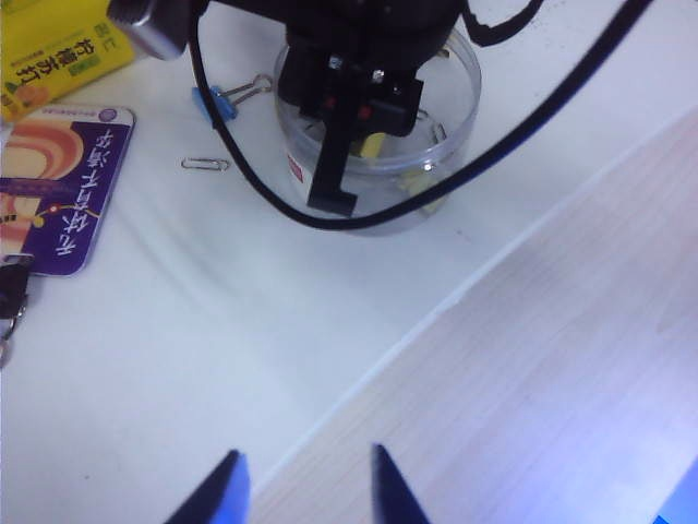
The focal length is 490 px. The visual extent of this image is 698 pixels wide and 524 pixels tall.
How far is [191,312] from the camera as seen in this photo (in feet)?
0.835

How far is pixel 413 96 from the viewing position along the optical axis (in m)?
0.201

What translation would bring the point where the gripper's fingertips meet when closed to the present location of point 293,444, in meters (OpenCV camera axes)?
(-0.020, 0.046, 0.134)

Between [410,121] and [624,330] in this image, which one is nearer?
[410,121]

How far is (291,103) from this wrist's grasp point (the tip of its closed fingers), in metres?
0.140

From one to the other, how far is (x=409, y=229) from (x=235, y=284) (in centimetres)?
9.9

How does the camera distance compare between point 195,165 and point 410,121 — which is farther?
point 195,165

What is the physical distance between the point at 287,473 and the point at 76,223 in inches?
7.06

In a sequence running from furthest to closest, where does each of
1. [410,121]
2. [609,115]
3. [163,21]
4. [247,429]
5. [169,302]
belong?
[609,115]
[169,302]
[247,429]
[410,121]
[163,21]

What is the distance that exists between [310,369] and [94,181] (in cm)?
16.4

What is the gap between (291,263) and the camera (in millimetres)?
266

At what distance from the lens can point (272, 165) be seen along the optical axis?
11.45 inches

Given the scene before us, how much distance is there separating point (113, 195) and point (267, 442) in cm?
16.3

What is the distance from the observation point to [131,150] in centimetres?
29.4

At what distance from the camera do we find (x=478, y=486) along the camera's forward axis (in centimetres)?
27.6

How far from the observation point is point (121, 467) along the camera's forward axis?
8.85 inches

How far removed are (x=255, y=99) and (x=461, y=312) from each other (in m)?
0.187

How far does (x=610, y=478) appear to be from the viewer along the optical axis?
278 millimetres

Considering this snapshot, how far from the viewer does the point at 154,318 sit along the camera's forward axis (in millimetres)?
253

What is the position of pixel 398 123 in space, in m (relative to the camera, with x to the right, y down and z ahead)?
(0.017, -0.057, 0.203)

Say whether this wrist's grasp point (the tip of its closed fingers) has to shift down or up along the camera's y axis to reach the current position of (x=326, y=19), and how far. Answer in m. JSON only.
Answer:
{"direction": "up", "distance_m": 0.124}

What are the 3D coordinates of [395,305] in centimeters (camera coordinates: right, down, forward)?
(1.9, 2.2, 25.7)

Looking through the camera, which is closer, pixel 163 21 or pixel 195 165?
pixel 163 21

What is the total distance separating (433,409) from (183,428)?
0.461 feet

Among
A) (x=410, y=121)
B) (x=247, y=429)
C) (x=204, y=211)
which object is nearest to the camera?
(x=410, y=121)

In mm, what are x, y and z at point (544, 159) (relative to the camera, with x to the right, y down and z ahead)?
(110, -61, 294)

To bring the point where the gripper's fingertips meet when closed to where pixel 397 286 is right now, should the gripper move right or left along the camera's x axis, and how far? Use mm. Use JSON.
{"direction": "right", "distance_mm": 30}
